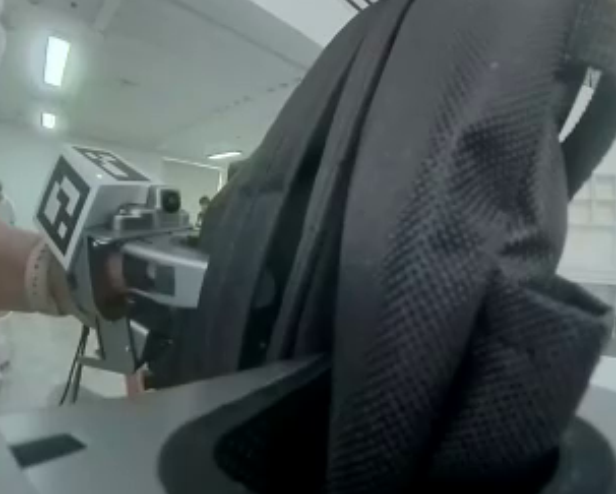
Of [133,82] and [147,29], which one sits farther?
[133,82]

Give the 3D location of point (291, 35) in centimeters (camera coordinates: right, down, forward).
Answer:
(-18.0, -140.4, 181.4)

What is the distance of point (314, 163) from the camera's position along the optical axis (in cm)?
10.8

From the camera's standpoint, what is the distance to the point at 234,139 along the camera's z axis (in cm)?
482.7

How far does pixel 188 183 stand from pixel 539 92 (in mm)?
6349

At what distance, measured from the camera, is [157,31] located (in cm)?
209.9

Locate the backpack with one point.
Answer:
(417, 200)

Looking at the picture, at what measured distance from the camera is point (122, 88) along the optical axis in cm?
314.4

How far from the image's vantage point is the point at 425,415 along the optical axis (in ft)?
0.21

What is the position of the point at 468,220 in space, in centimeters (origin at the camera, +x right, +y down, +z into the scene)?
(3.4, -0.5, 6.0)

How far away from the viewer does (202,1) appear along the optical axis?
1.58 metres

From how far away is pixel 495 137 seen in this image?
0.06 meters

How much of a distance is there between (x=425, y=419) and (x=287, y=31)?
2.22 m

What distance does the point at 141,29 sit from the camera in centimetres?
206.9

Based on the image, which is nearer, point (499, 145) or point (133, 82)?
point (499, 145)

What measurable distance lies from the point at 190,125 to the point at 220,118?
24.12 inches

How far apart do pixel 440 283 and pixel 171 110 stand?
4.54m

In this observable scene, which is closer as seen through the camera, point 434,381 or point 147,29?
point 434,381
